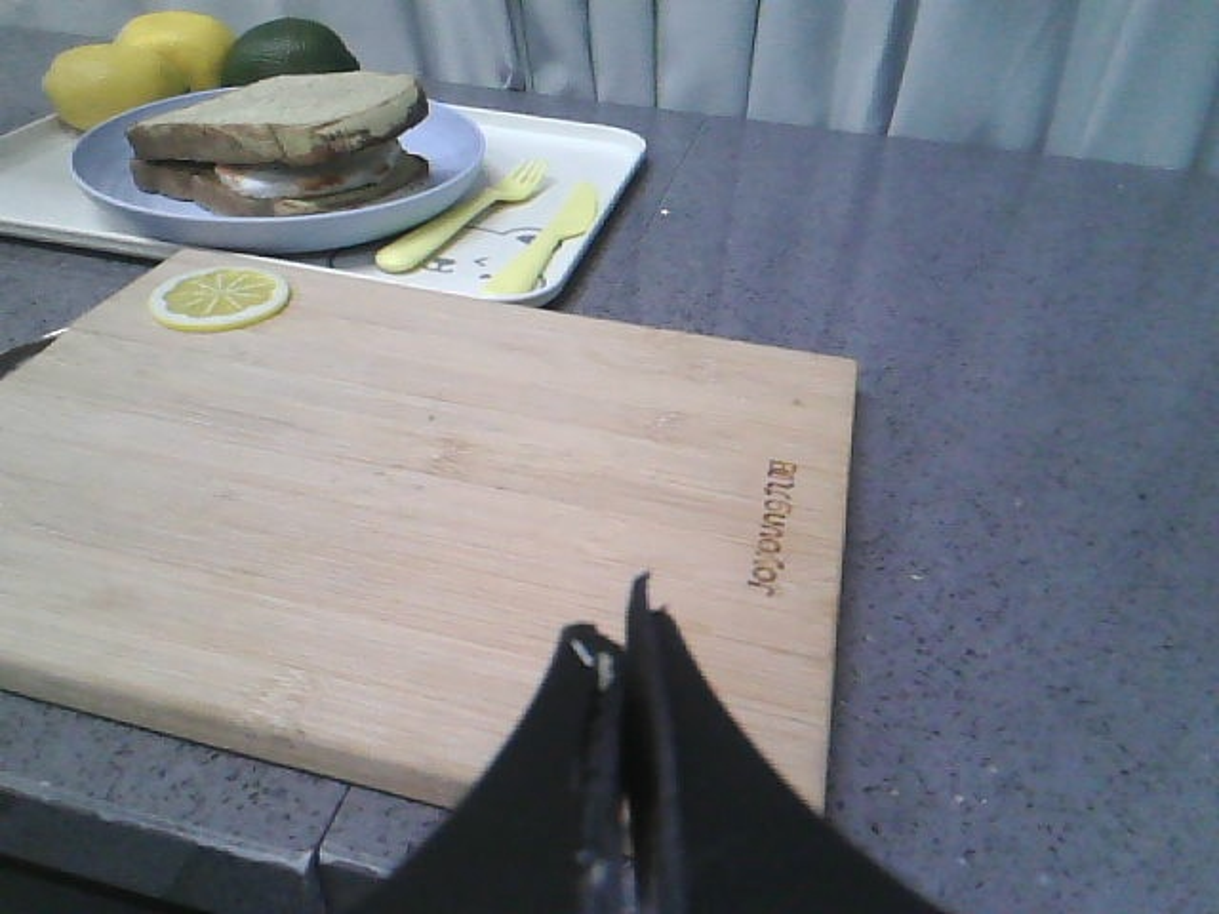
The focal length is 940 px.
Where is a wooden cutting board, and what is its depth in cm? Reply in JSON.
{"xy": [307, 537], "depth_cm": 30.5}
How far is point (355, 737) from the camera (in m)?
0.246
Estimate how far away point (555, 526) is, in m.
0.313
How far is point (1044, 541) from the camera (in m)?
0.345
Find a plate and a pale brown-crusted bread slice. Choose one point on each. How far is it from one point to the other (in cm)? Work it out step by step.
Plate: pixel (446, 138), depth ~ 61.7 cm
Pale brown-crusted bread slice: pixel (311, 119), depth ~ 47.2 cm
Gap in the image plane ~ 5.7 cm
Depth gap = 61.7 - 47.2 = 14.5 cm
Distance = sqrt(gap in the image plane**2 + depth gap**2) = sqrt(5.7**2 + 14.5**2) = 15.6 cm
